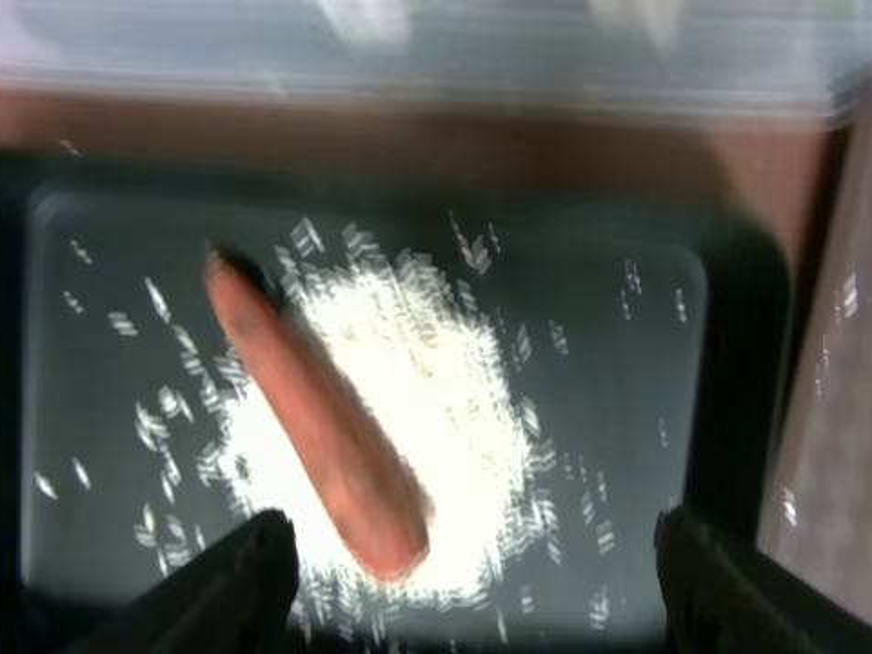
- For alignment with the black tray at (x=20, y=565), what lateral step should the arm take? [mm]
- Looks like 173 mm left.
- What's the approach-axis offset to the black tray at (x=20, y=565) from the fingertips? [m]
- I'd say 0.090 m.
